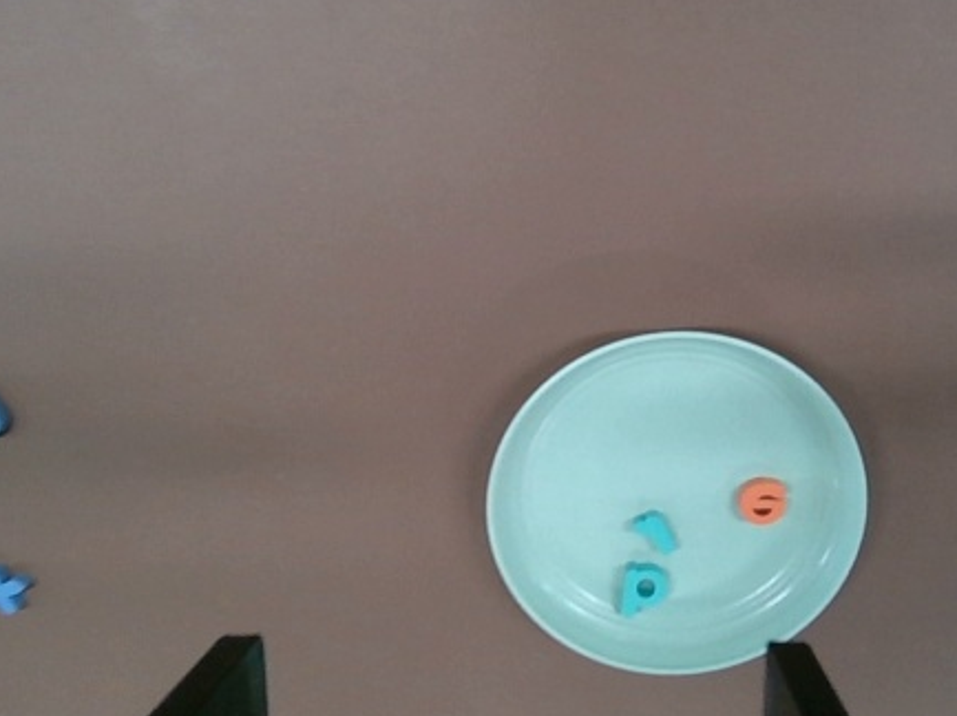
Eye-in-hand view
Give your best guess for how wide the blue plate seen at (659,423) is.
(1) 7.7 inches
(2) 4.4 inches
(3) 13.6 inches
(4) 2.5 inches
(1) 7.7 inches
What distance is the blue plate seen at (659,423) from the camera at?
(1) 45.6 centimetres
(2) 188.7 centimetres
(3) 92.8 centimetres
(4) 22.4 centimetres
(1) 45.6 centimetres
